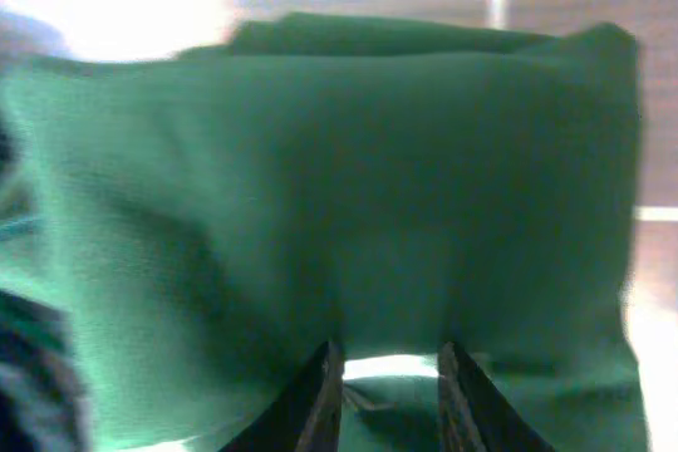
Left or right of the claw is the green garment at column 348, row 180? left
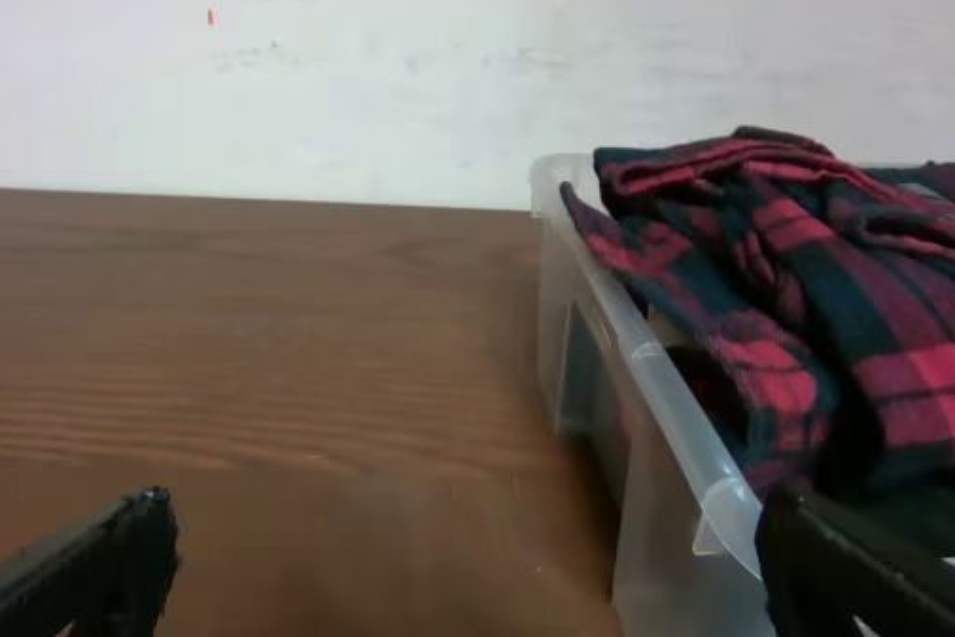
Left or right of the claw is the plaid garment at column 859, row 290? right
